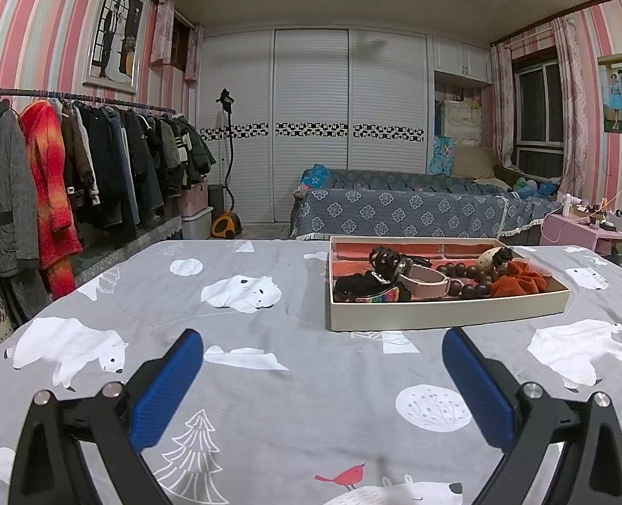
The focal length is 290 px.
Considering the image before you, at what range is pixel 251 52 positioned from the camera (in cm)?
291.3

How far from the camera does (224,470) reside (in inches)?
5.50

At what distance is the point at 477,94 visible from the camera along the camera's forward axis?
3114 millimetres

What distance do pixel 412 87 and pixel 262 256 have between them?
137.72 inches

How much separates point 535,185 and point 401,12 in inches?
96.56

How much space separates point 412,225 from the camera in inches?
61.39

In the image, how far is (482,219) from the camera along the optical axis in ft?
5.035

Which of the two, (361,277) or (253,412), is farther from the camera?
(361,277)

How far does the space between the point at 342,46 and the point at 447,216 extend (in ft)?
8.826

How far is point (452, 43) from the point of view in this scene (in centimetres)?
270.8

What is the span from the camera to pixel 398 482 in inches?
5.10

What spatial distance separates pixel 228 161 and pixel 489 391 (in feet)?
11.617

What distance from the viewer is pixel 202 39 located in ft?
9.041

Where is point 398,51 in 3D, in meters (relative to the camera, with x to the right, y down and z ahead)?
(1.064, -2.490, 2.846)

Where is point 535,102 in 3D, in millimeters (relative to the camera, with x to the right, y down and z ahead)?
(2622, -1744, 2292)

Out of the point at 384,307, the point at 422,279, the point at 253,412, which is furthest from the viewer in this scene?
the point at 422,279

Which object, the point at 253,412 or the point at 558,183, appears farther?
the point at 558,183

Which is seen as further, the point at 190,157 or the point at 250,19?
the point at 250,19

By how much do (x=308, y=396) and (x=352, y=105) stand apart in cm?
351.9

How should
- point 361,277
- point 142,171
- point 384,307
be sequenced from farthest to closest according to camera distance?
point 142,171 > point 361,277 > point 384,307

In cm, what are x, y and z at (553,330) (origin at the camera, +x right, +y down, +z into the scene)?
(29.0, 9.8, 24.9)

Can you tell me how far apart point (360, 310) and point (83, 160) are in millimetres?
1373

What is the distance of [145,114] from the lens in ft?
5.908
